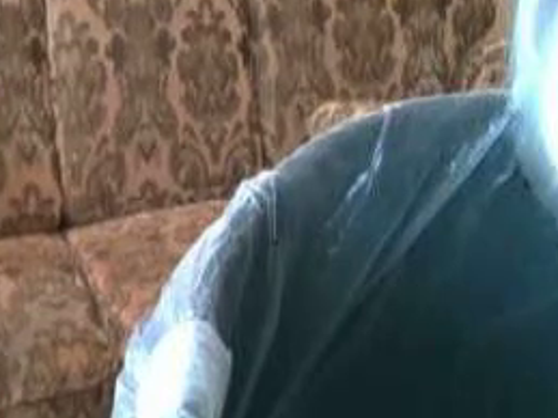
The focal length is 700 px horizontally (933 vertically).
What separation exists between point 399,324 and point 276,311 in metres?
0.057

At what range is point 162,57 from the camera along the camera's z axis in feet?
5.723

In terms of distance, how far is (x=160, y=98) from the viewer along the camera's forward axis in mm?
1742

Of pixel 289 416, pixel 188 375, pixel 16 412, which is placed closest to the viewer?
pixel 188 375

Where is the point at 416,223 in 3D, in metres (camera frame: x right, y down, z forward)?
(0.053, 0.005, 0.299)

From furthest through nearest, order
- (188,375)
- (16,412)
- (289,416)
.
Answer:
(16,412)
(289,416)
(188,375)

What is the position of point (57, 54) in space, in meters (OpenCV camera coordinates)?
(-0.540, -0.284, 1.646)

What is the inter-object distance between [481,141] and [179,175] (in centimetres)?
150.3

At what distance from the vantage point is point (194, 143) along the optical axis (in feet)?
5.849

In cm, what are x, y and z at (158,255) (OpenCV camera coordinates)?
(-25.2, 7.0, 142.9)

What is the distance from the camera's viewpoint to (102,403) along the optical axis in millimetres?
1135

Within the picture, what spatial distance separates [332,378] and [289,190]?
0.063 metres

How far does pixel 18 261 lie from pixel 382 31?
108.3cm

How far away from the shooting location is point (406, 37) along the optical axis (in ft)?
6.619

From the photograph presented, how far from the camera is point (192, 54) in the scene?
1780mm

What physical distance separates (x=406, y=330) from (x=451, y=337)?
2.1 centimetres

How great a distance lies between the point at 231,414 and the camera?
269 mm

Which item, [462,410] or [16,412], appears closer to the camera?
[462,410]

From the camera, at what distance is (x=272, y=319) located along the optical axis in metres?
0.277

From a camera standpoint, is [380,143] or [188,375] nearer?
[188,375]

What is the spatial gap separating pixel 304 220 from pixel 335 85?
1.674m

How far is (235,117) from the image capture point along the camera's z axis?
1839 mm
